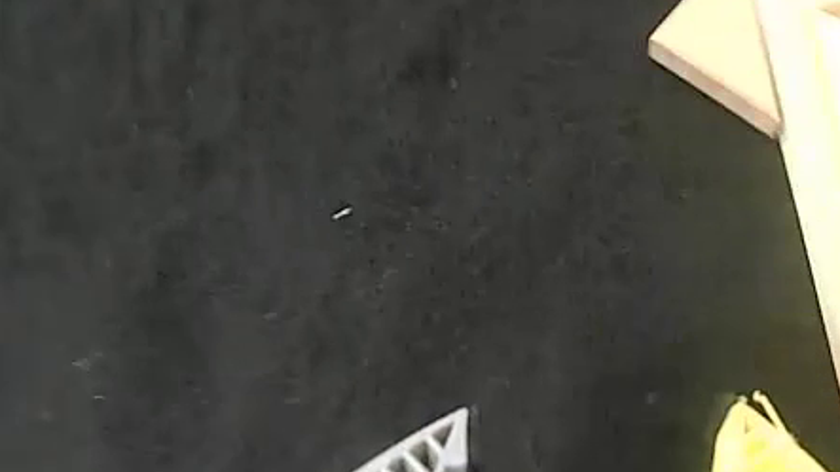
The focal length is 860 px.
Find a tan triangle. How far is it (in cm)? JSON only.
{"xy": [717, 33], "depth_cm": 19.4}
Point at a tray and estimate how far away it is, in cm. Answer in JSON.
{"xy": [827, 294], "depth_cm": 17.7}
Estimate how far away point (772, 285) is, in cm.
18.2
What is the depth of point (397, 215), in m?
0.19
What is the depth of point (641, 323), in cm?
18.2
